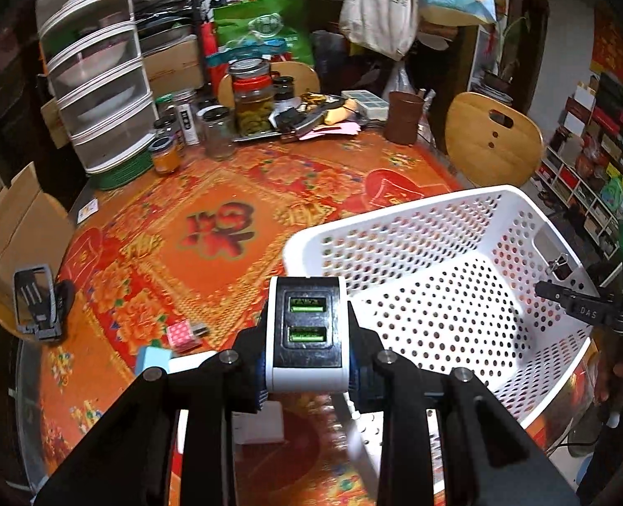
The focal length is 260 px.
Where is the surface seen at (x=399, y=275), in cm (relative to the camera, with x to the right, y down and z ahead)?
(11.7, 3.1, 32.6)

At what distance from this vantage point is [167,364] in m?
0.24

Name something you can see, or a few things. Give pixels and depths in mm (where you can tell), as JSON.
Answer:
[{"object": "cardboard box", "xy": [16, 226]}, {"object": "grey phone stand", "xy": [37, 302]}, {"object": "light-blue block", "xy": [151, 360], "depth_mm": 244}, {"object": "pink charger", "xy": [182, 335], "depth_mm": 268}, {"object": "white perforated basket", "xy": [397, 217], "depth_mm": 247}]

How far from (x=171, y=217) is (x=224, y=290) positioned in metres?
0.22

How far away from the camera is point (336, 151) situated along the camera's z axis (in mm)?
578

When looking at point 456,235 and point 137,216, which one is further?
point 137,216

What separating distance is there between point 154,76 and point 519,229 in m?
1.23

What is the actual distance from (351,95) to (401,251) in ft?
2.33

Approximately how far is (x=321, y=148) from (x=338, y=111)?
0.469 ft

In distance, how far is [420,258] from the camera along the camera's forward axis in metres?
0.31

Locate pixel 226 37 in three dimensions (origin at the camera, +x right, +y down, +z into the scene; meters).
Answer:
(-0.389, -0.983, 0.802)

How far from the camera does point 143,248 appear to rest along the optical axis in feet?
1.31

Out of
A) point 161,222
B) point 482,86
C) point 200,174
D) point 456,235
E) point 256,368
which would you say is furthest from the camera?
point 482,86

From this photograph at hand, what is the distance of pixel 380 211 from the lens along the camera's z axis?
0.24m

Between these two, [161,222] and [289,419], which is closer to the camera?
[289,419]

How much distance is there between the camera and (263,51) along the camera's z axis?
0.84 metres

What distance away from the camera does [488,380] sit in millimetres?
238

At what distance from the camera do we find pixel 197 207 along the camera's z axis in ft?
1.52
